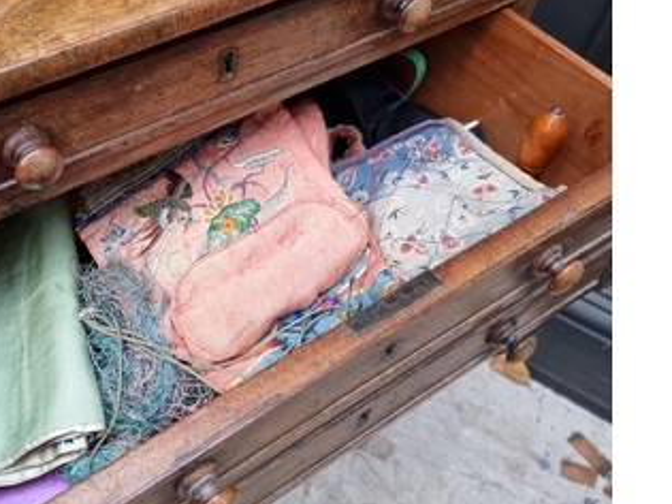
The nearer to the camera, of the open drawer seen at [276, 402] and the folded textile seen at [242, 240], is the open drawer.
The depth at the blue floral textile seen at [436, 195] is 0.890 meters.
distance from the blue floral textile seen at [436, 195] to the open drawer seen at [276, 402] is roughly 0.269 meters
